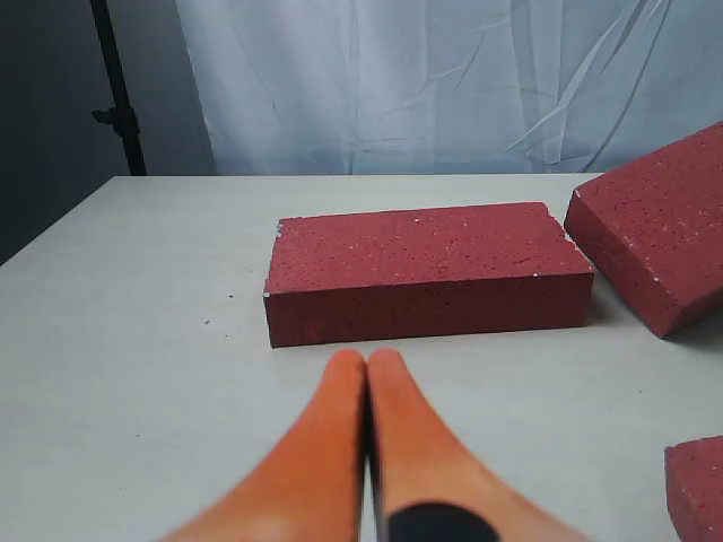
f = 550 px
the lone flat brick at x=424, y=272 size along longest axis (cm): 23.4
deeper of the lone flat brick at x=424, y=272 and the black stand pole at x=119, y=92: black stand pole
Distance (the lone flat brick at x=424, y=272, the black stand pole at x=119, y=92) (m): 0.536
